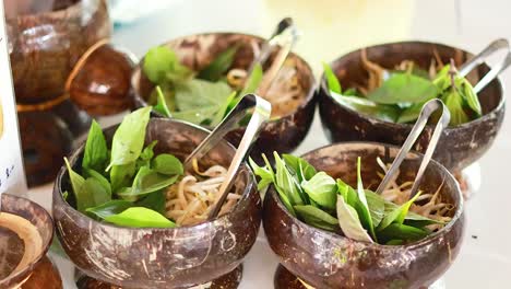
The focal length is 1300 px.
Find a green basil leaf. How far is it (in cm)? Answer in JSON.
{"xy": [364, 203], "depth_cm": 81.4}
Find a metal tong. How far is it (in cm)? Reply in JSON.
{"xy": [244, 146], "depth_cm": 82.6}
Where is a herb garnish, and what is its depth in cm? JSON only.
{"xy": [342, 203], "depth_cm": 79.8}
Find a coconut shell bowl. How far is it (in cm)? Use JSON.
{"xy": [394, 134], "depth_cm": 90.3}
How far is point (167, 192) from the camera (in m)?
0.889
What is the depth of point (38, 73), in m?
0.939
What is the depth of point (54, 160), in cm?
97.4
